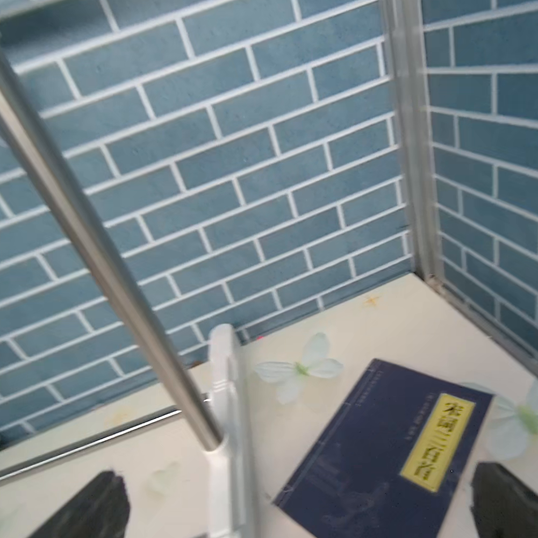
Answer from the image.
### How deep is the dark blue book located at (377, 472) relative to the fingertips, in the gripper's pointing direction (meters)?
0.156 m

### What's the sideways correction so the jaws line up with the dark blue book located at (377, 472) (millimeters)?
Right by 76 mm

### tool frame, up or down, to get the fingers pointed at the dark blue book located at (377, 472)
Down

